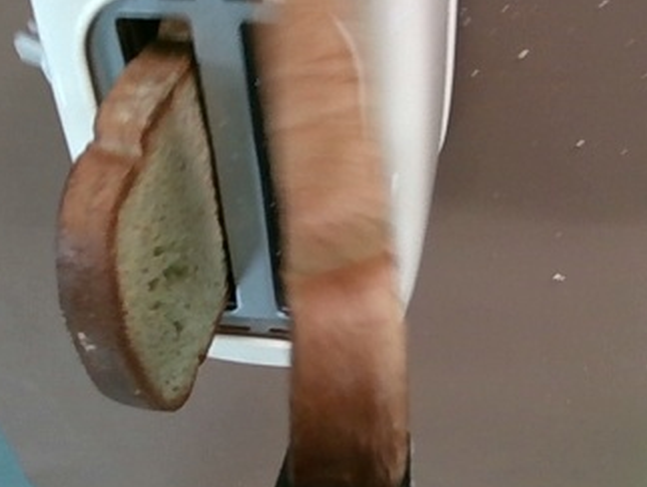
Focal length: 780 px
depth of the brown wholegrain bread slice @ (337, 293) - 0.127 meters
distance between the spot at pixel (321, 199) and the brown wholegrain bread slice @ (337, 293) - 0.018 meters
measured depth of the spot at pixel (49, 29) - 0.255 meters
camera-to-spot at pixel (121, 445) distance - 0.696 meters
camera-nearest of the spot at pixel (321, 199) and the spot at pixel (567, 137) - the spot at pixel (321, 199)
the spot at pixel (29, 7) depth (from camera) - 0.436 meters
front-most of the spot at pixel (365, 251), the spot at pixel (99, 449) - the spot at pixel (365, 251)
